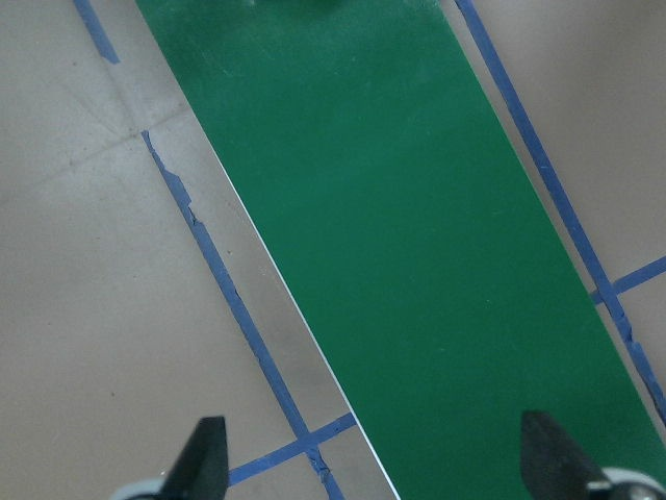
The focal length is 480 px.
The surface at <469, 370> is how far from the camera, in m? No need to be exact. 0.28
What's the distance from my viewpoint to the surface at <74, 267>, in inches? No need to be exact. 14
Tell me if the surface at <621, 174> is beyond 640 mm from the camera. No
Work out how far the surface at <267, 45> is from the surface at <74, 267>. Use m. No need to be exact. 0.21
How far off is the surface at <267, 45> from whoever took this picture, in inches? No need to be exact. 11
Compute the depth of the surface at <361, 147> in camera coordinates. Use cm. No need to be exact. 27
